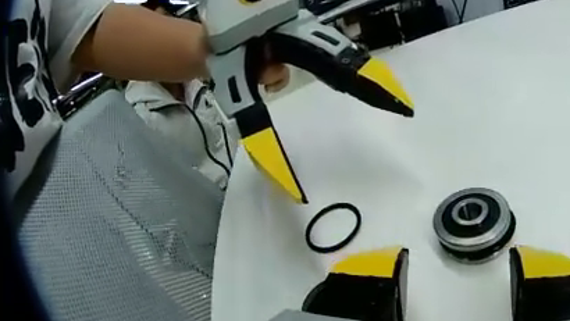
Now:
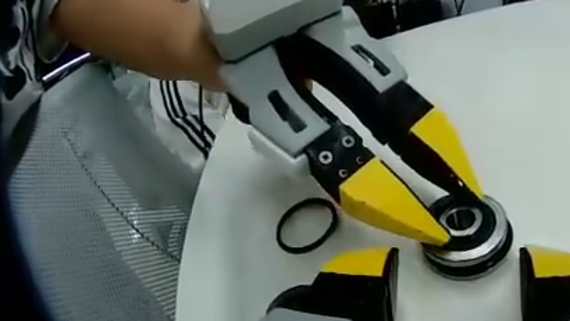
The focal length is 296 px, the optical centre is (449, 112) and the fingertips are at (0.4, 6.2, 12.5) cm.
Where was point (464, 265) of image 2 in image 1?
[472, 249]
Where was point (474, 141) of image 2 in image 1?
[479, 142]
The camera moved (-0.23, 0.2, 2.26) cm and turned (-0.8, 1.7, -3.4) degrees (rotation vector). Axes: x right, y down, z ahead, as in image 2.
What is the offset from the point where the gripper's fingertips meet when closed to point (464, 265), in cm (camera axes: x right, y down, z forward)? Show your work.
Same point in image 1: (472, 249)
Lens distortion: noticeable, but triangulation still works here
With the camera's turn undone = (472, 249) rotated by (0.8, -1.7, 3.4) degrees = (455, 245)
Shift in y = 245 − 265 = -20 px
Pixels from centre = 245 − 112 = 133 px
Depth = (focal length × move down − pixels from centre × move ahead) ÷ shift = (296 × 0.2 − 133 × 2.26) ÷ (-20) = (59.2 − 300.58) ÷ (-20) = -241.38 ÷ (-20) = 12.1 cm
Right of the camera ≈ 0.7 cm
Down from the camera ≈ 6.9 cm
Offset = (right, down, depth) − fingertips = (0.7, 6.9, 12.1) − (0.4, 6.2, 12.5) = (0.3, 0.7, -0.4) cm
Between the fingers? yes
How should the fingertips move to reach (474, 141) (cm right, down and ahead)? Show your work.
Same point in image 1: (479, 142)
Lens distortion: small
With the camera's turn undone = (479, 142) rotated by (0.8, -1.7, 3.4) degrees = (468, 139)
Shift in x = 468 − 474 = -6 px, too small to triangulate
Estimated depth ≈ 21.1 cm
Right of the camera = (x − centre x) × depth ÷ focal length = (474 − 449) × 21.1 ÷ 296 = 1.8 cm
Down from the camera = (y − centre y) × depth ÷ focal length = (141 − 112) × 21.1 ÷ 296 = 2.1 cm
Offset = (right, down, depth) − fingertips = (1.8, 2.1, 21.1) − (0.4, 6.2, 12.5) = (1.4, -4.1, 8.6) cm
Between the fingers? no
